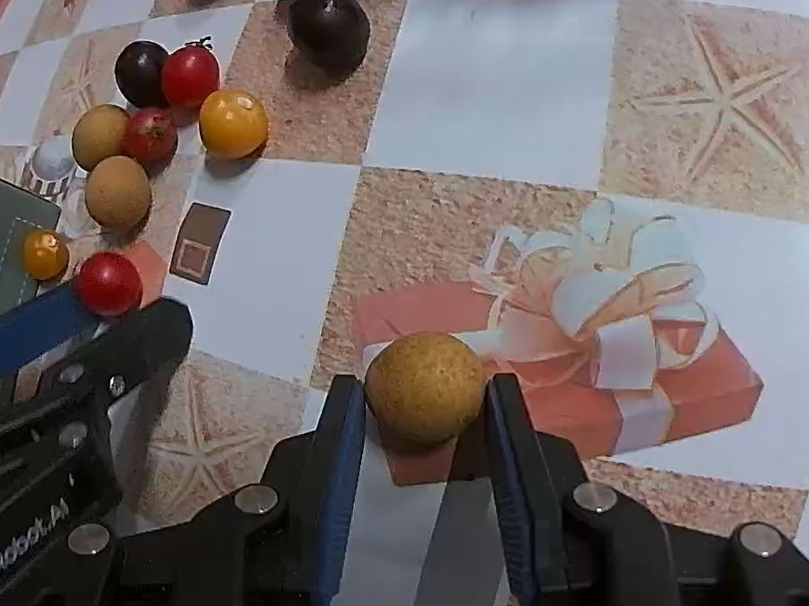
Q: Tapping the tan round fruit near (427, 380) on its left side as the camera sees it: will that move the tan round fruit near (427, 380) away from the small orange tomato near (234, 121)?
A: yes
Q: Pulling the small orange tomato near (234, 121) to centre it in the picture: is the leading edge its left or right side?
A: right
